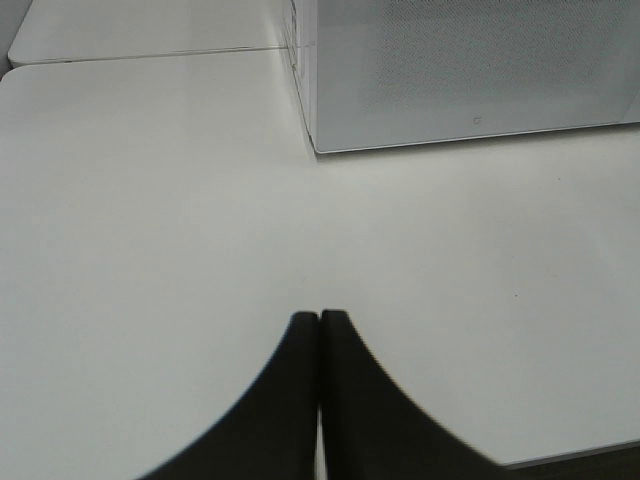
Operator: What's the depth of the white tabletop at 149,200 in this frame?
Robot: Maybe 0.492 m.
Operator: For this image, determine the depth of the point at 236,343.
Robot: 0.391 m.
Operator: How far into the scene is the point at 282,311, counting from the camera?
Robot: Roughly 0.410 m from the viewpoint.
Operator: Can you tell me whether the point at 333,425 or the point at 429,177 is closer to the camera?
Robot: The point at 333,425 is closer to the camera.
